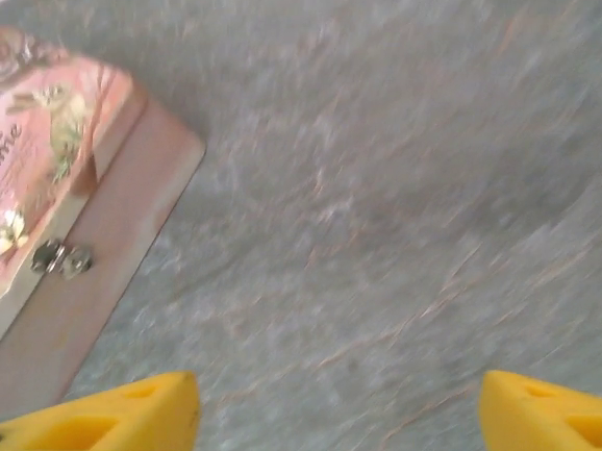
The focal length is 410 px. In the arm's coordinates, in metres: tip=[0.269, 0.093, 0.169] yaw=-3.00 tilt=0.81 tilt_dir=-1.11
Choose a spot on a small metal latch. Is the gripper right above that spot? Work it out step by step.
Small metal latch: at (57, 259)
Spot straight below the gripper: (422, 375)
Error right in the image: about -0.210 m
Error up in the image: about 0.067 m
Image right, in the arm's axes = (cos(yaw), sin(yaw)) = (cos(-3.00), sin(-3.00)) = (-0.990, -0.141)
Image up, in the arm's axes = (-sin(yaw), cos(yaw)) = (0.141, -0.990)
Move = error right * image right + error up * image up = -0.210 * (-0.990, -0.141) + 0.067 * (0.141, -0.990) = (0.217, -0.037) m
Target = tip + move = (0.269, 0.093) + (0.217, -0.037) = (0.486, 0.056) m
Distance to move = sqrt(0.217^2 + (-0.037)^2) = 0.220 m
Lined up (within 0.02 m)? 0.220 >= 0.02, so no
